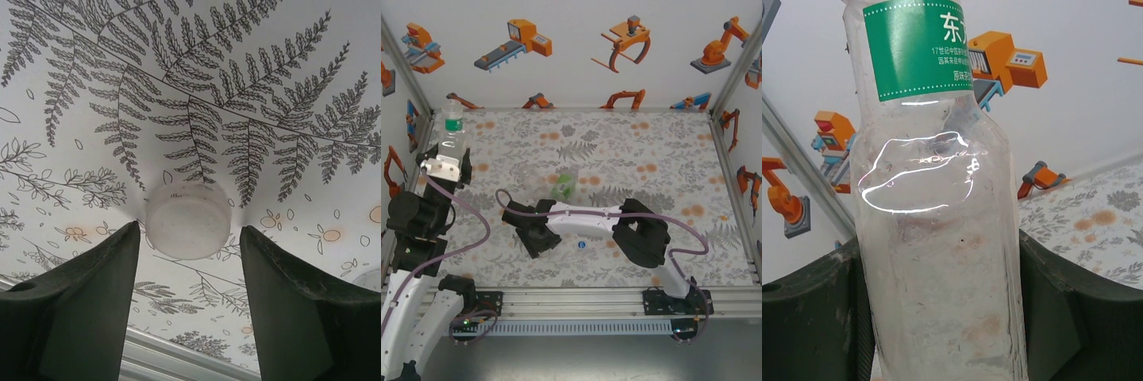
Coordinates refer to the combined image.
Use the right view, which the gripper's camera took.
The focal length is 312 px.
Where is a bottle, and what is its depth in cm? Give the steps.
Pixel: (932, 158)
Edges: (853, 195), (1014, 185)
Span in pixels = sqrt((1014 - 853)**2 + (195 - 185)**2) = 161 px
True span ~ 5.2 cm
Distance from the camera = focal length * true span / span in pixels = 312 * 5.2 / 161 = 10.1 cm
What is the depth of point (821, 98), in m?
0.606
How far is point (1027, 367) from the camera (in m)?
0.110
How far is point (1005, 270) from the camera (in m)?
0.099
